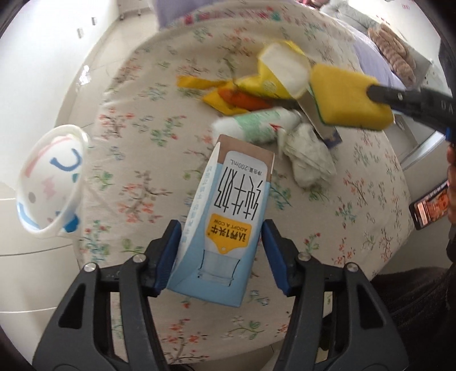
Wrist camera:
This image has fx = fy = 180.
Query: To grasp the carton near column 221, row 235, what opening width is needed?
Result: Approximately 5 cm.
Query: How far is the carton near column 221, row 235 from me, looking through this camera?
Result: Approximately 10 cm.
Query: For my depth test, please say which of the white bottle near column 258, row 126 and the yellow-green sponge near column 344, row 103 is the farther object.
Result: The white bottle.
